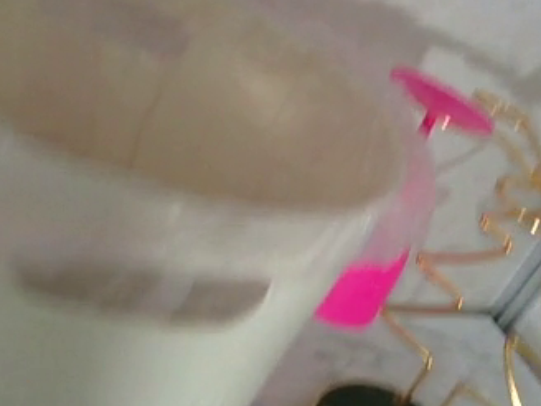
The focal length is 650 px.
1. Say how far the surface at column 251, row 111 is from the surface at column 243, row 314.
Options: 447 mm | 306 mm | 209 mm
209 mm
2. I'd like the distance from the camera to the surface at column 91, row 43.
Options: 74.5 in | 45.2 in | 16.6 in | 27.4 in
16.6 in
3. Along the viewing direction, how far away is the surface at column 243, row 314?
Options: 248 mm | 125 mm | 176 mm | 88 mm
248 mm
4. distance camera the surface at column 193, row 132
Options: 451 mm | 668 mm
451 mm
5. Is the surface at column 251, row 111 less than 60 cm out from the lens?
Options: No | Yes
Yes
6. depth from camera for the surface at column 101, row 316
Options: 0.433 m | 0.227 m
0.227 m
